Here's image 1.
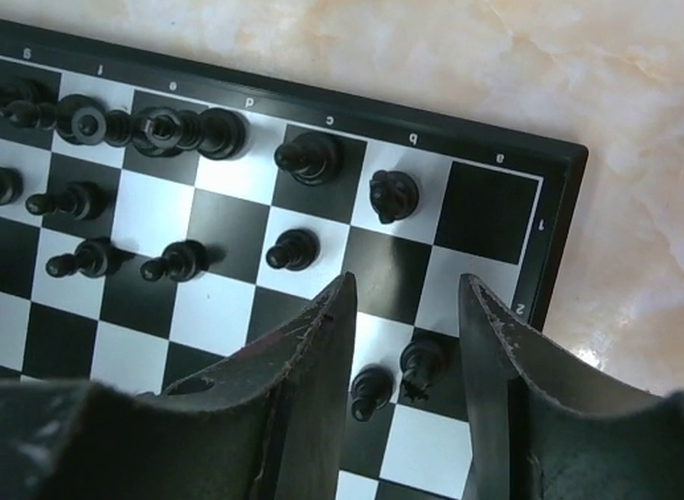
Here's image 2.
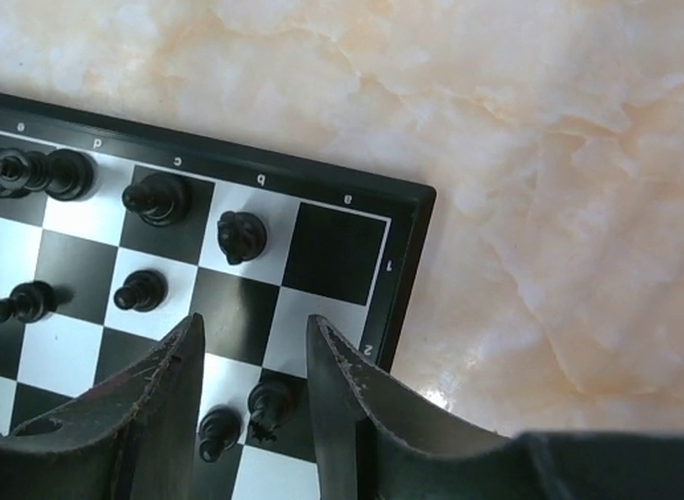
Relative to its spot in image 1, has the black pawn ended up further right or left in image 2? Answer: left
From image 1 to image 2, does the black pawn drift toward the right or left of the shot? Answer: left
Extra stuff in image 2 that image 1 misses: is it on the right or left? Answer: right
